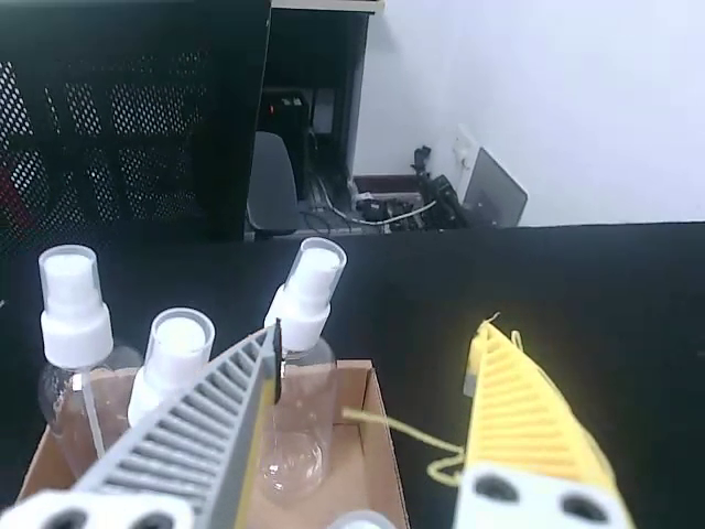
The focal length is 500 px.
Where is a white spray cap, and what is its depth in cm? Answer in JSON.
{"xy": [77, 331], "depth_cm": 17.6}
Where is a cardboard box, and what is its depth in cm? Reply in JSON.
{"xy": [364, 478], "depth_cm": 27.3}
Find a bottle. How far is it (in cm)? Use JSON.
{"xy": [86, 377], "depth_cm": 18.7}
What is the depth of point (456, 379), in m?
0.338
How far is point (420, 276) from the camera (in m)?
0.425
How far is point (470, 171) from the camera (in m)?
1.499
